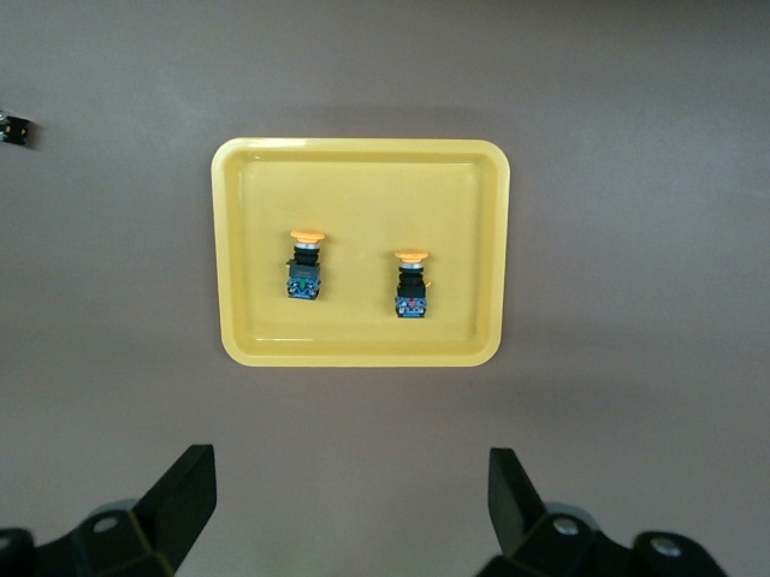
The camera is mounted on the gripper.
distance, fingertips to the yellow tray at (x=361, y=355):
403 millimeters
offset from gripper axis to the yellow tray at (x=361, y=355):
left by 18 millimeters, down by 65 millimeters
